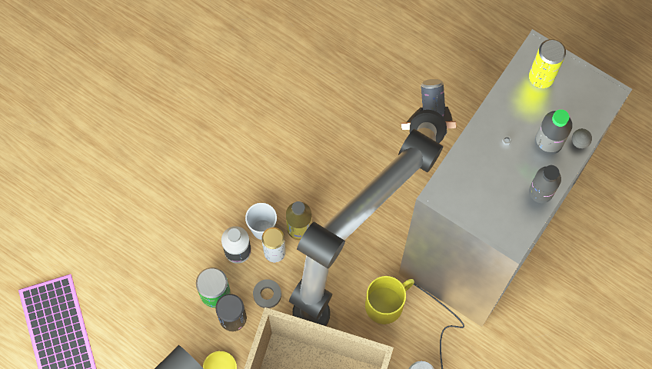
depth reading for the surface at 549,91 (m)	2.65
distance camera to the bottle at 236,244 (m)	3.06
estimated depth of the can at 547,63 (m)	2.53
